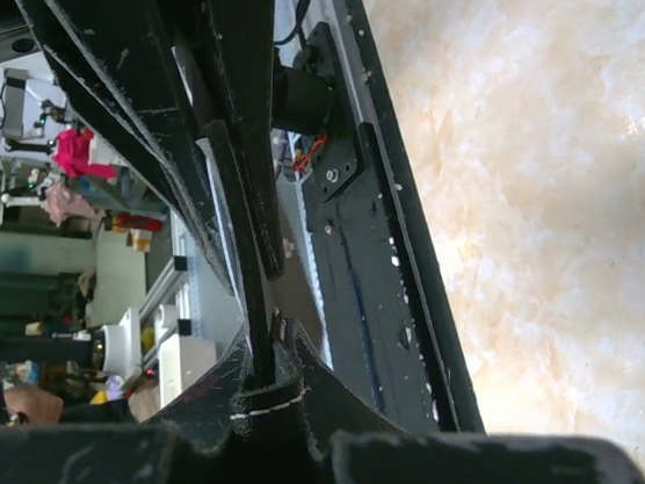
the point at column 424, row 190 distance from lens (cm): 41.5
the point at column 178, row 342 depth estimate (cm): 70.8
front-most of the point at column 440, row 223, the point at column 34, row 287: point at column 440, row 223
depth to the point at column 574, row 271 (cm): 30.3
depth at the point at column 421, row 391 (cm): 39.3
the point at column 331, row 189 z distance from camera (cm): 51.1
